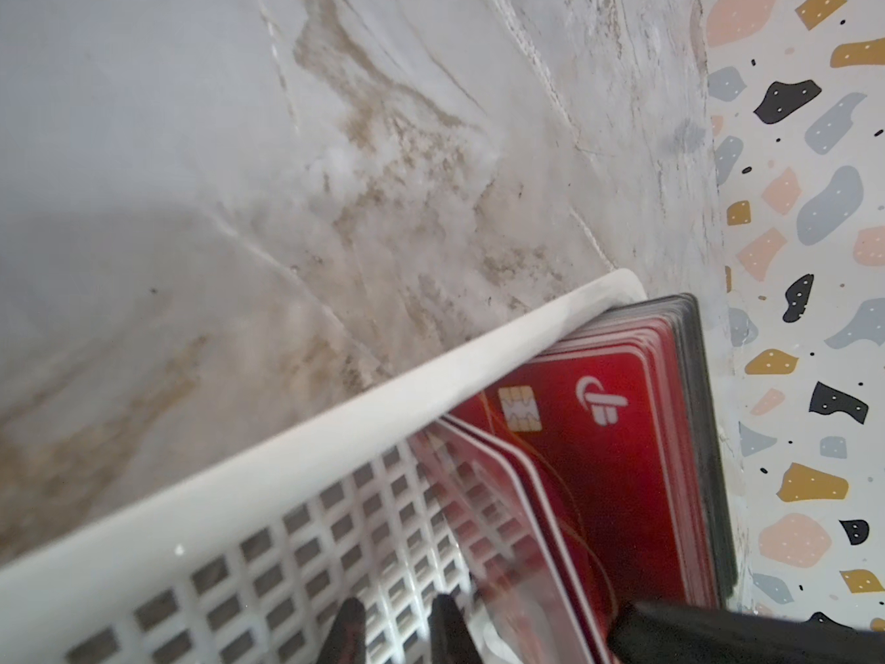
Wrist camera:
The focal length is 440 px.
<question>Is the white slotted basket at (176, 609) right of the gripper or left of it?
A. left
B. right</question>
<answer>A. left</answer>
